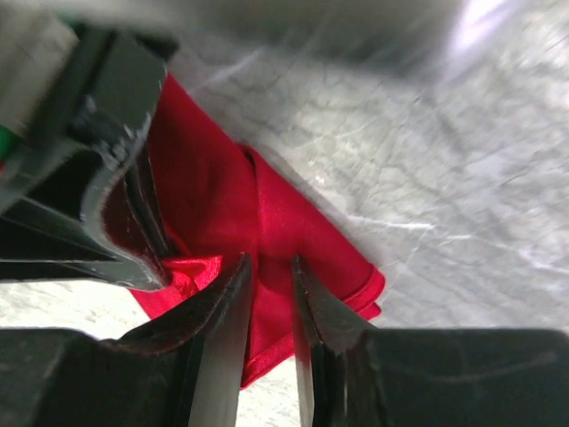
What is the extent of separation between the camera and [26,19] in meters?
0.048

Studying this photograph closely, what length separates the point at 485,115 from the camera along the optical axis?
12.3cm

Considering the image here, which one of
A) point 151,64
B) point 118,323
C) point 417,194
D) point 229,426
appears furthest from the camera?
point 118,323

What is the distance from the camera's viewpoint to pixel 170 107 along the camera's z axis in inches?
5.22

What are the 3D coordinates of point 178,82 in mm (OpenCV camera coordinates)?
(-38, -46, 136)

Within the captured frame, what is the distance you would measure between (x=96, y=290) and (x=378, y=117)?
162 millimetres

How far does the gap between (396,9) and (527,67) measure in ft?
0.142

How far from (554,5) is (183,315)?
0.423 feet

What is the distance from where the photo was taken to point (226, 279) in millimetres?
117

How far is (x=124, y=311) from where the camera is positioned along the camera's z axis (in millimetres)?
199

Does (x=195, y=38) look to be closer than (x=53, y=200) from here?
No

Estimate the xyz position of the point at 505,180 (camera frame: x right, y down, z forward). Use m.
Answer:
(0.076, -0.012, 0.131)

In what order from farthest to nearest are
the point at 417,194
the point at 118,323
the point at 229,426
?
the point at 118,323, the point at 417,194, the point at 229,426

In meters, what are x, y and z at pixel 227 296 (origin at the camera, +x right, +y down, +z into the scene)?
(-0.016, 0.023, 0.105)

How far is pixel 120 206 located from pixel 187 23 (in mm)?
67

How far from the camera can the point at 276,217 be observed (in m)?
0.145

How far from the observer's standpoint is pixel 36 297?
207 mm

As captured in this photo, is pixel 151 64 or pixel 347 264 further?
pixel 347 264

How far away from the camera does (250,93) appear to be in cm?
13.3

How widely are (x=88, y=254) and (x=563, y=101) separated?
0.156 m

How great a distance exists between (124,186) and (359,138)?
78 mm

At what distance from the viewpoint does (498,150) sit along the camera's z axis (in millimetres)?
127

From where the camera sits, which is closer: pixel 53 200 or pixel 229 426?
pixel 53 200
